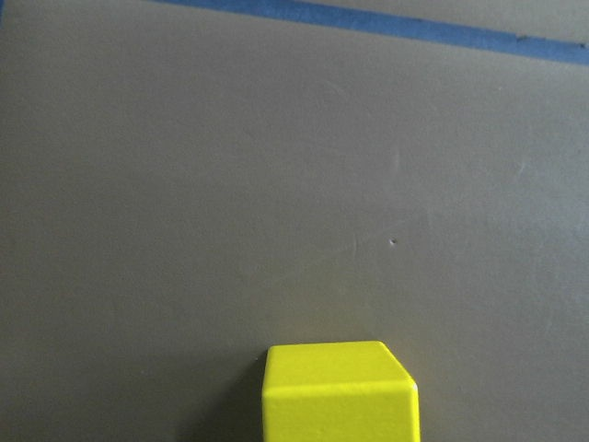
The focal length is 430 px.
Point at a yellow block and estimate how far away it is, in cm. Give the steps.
Location: (338, 391)
Edges: (262, 391), (417, 391)
Size in the image = 417 − 262 = 155 px
Real size ≈ 4.9 cm
Depth = focal length × real size ÷ size in the image = 430 × 4.9 ÷ 155 = 13.6 cm
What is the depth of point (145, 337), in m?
0.184
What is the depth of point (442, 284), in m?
0.188
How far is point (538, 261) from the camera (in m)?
0.189
